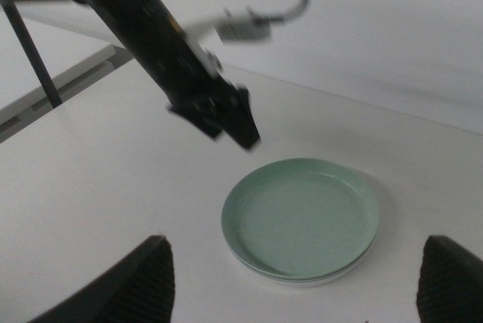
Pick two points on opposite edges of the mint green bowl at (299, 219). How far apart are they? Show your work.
Real size ≈ 18.6 cm
Edges: (222, 220), (378, 220)
Size in pixels = 378 − 222 = 156 px
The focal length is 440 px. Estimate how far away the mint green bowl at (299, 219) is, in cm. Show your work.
Depth = focal length × real size ÷ size in pixels = 440 × 18.6 ÷ 156 = 52.5 cm
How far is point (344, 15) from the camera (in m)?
0.652
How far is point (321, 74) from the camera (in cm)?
73.9
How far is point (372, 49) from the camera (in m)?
0.659
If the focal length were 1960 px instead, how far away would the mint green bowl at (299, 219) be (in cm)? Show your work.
Depth = focal length × real size ÷ size in pixels = 1960 × 18.6 ÷ 156 = 233.7 cm
